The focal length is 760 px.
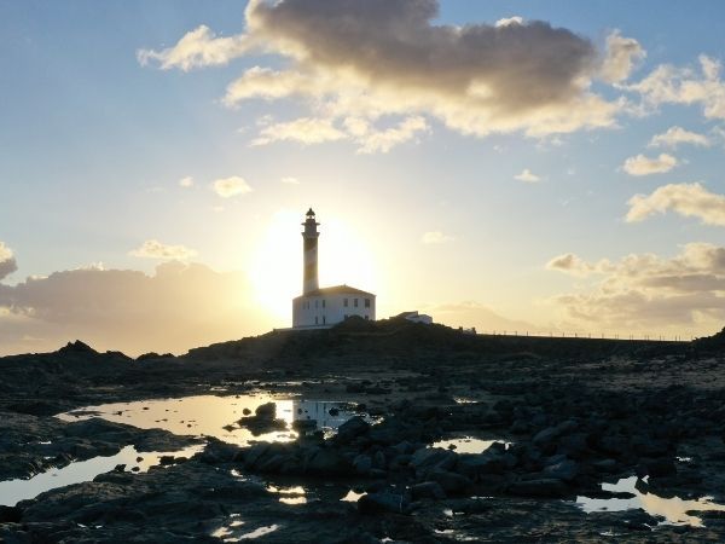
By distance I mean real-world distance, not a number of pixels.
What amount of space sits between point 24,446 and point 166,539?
1049 cm

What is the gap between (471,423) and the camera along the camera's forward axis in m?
22.8

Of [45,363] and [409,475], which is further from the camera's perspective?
[45,363]

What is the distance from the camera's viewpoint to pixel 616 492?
13467 millimetres

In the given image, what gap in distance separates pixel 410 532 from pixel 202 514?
3.50 meters

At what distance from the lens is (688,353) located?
45944 mm

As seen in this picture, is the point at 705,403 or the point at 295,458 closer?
the point at 295,458

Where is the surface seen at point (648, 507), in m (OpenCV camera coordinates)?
(4.55, 3.76, 12.46)

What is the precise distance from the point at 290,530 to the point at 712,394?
19.1m

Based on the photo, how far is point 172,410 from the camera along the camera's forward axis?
3024 centimetres

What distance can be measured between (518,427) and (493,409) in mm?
4650

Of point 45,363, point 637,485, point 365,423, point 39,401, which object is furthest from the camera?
point 45,363

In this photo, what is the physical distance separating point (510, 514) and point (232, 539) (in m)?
4.22

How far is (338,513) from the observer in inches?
468

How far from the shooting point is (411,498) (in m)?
12.6

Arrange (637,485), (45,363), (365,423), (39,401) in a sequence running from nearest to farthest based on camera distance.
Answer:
(637,485), (365,423), (39,401), (45,363)

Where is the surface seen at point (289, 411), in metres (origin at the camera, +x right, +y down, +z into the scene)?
(-2.76, 5.27, 28.66)

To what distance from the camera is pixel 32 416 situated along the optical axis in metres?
25.4

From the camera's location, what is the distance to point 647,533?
1053 cm

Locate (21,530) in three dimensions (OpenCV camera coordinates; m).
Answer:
(-4.96, 3.75, 10.83)

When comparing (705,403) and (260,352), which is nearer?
(705,403)

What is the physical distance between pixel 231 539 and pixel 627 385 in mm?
25754

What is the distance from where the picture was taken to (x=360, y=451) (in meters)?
17.4
